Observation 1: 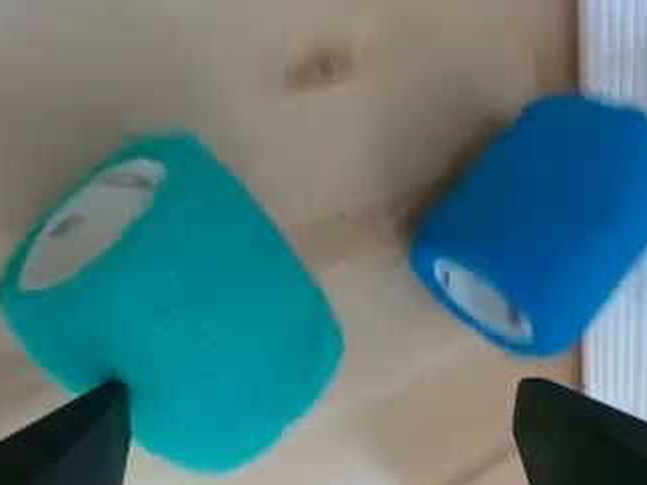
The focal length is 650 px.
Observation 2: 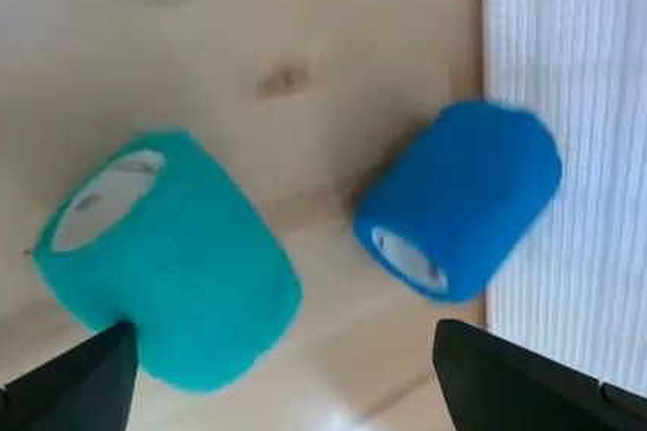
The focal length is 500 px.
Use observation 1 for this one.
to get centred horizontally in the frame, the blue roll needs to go left.
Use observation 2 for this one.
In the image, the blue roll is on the right.
